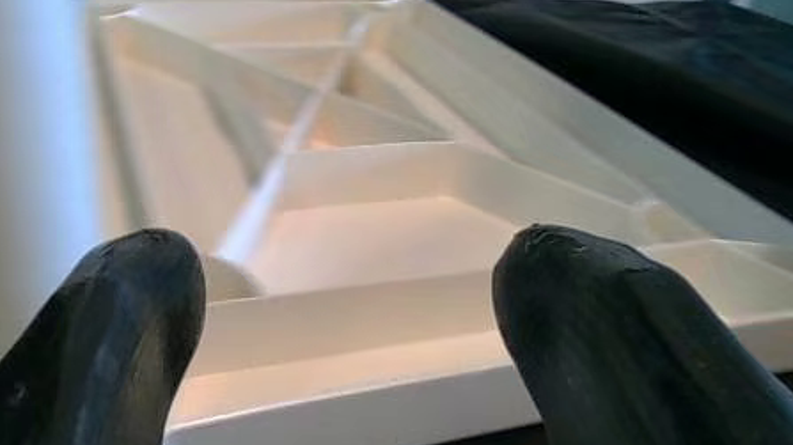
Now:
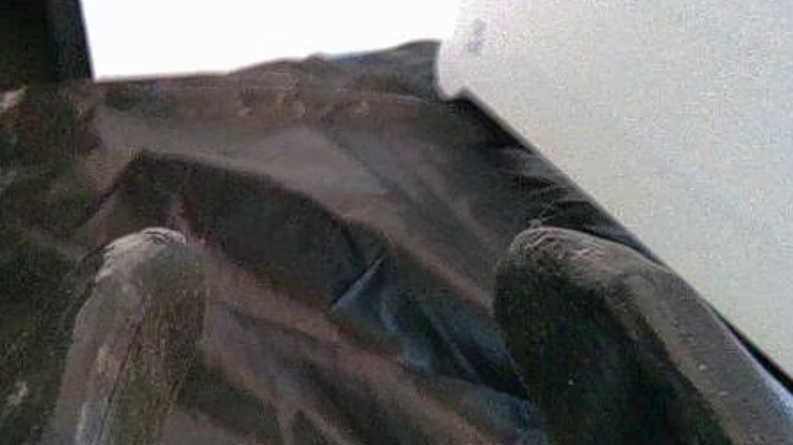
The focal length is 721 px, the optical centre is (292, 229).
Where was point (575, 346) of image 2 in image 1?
on the gripper
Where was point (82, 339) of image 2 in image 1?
on the gripper
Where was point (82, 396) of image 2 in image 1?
on the gripper
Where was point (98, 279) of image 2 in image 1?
on the gripper
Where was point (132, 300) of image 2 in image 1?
on the gripper
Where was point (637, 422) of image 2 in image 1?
on the gripper
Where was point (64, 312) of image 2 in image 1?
on the gripper
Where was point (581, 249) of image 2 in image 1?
on the gripper
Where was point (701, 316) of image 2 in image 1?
on the gripper
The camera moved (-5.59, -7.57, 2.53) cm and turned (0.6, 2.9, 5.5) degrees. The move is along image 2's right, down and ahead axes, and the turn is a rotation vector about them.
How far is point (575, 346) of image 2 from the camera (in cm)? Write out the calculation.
Match in image 1: it moves with the camera, so can't triangulate
Estimated depth: about 8.1 cm
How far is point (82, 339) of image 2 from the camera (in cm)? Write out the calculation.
Match in image 1: it moves with the camera, so can't triangulate
Estimated depth: about 6.9 cm
